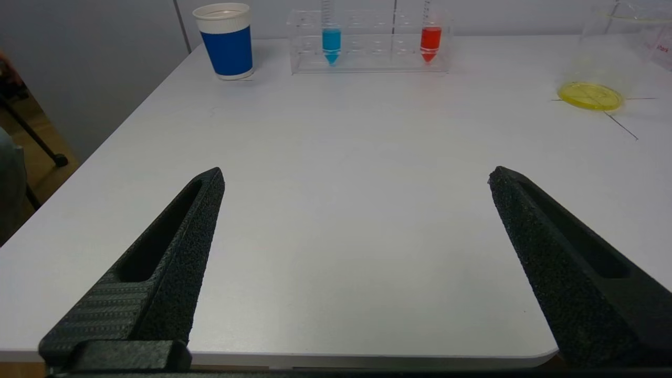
Is it point column 157, row 159 or point column 546, row 350 that's farther from the camera?
Answer:
point column 157, row 159
Work out how far point column 389, row 279 is from the camera's viewpoint. In inches, please. A rough figure will do.
Answer:
10 inches
how far away is point column 620, row 242 from the camera in this shot
In inches, please. A rough figure will do.
Answer:
10 inches
I want to know how far point column 553, row 140 is from the camera. In inches, please. A rough figure will do.
Answer:
15 inches
For this image, determine the depth of point column 43, row 106. In inches, please. A rough figure will do.
Answer:
33 inches
How far into the scene is point column 92, row 186, counting from the camera? In inches, please. A rough figure will do.
Answer:
13 inches
